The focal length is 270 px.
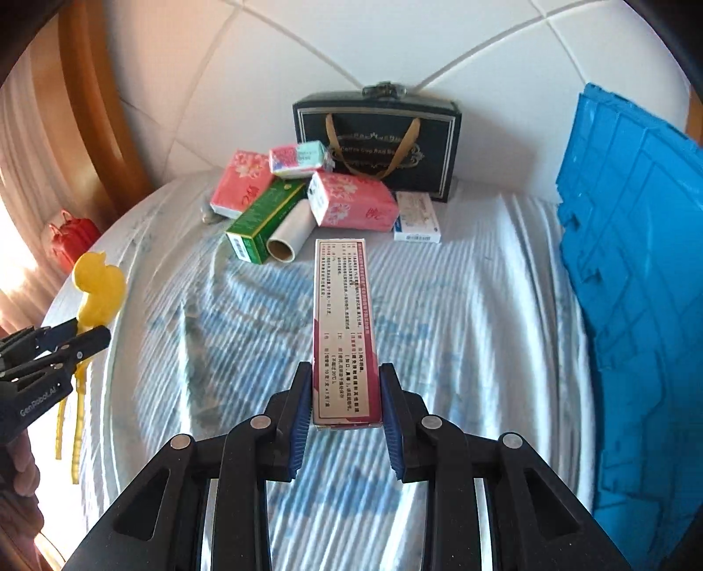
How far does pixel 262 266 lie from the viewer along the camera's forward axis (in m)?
0.361

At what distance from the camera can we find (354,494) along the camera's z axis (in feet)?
0.623

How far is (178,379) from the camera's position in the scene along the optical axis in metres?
0.259

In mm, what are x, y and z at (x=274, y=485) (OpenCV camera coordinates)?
(-65, 168, 195)

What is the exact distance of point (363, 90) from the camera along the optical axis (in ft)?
1.153

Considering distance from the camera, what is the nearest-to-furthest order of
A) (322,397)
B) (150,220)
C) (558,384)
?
1. (322,397)
2. (558,384)
3. (150,220)

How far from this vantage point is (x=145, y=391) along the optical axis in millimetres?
247

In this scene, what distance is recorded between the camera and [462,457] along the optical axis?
60 mm

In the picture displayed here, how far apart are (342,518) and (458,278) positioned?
0.996ft

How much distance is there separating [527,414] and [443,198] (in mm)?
368

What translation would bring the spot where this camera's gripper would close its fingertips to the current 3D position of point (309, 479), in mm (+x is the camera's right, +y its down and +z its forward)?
(-34, 123, 70)

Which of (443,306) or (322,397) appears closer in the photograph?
(322,397)

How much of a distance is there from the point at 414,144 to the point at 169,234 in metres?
0.469

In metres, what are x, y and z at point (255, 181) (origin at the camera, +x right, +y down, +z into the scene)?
(-0.144, -0.186, 0.385)

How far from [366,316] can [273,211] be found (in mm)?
287

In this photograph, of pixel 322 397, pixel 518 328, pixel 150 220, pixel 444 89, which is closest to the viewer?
pixel 322 397

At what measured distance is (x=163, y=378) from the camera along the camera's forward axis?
259mm

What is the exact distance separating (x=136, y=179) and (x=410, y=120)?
752 millimetres

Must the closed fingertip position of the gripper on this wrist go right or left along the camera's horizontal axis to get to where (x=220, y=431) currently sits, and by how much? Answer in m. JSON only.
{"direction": "left", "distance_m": 0.127}

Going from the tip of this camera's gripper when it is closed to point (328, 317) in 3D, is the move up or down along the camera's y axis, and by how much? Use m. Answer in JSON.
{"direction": "up", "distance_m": 0.027}

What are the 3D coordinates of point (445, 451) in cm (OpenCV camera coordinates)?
(2.7, 4.2, 6.3)

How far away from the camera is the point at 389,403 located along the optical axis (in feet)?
0.296

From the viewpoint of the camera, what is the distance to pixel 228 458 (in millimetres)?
59

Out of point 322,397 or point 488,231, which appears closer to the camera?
point 322,397

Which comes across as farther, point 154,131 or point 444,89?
point 154,131

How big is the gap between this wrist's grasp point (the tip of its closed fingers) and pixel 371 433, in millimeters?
130

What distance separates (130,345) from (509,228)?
610 millimetres
